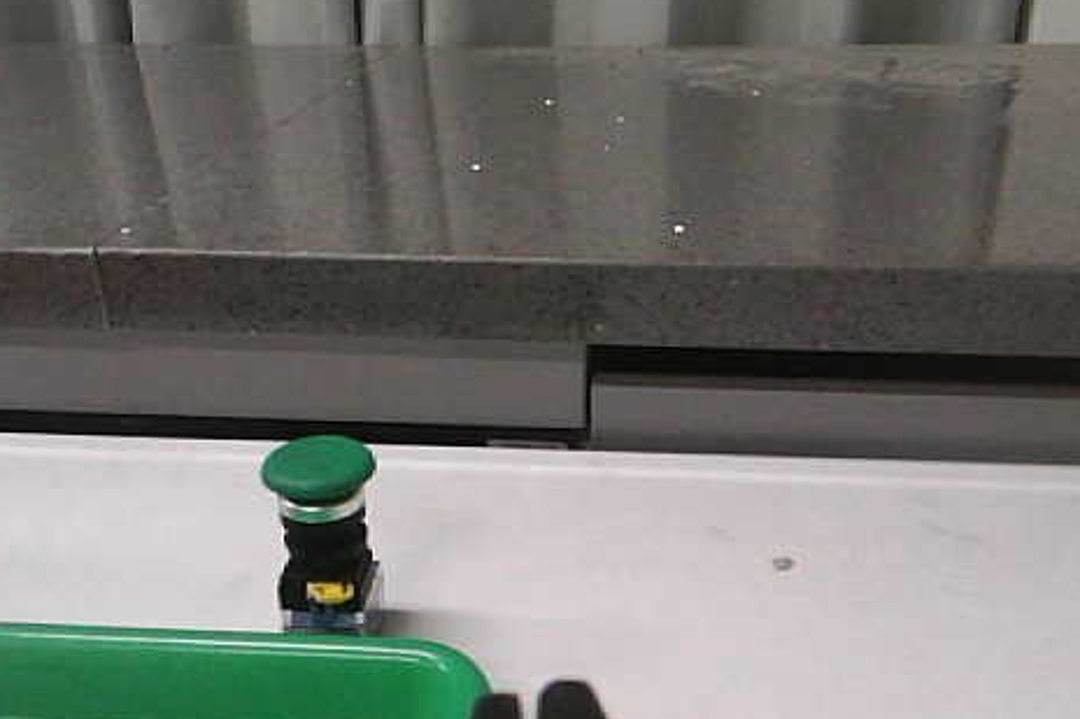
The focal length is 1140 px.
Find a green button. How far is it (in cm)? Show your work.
Location: (322, 466)
Opposite edges: (261, 470), (373, 470)
Apparent span = 373 − 261 = 112 px
Actual span ≈ 3.7 cm
Depth = focal length × actual span ÷ apparent span = 1140 × 3.7 ÷ 112 = 37.7 cm
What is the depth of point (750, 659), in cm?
41.1
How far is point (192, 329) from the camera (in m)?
0.536
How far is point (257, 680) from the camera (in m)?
0.377
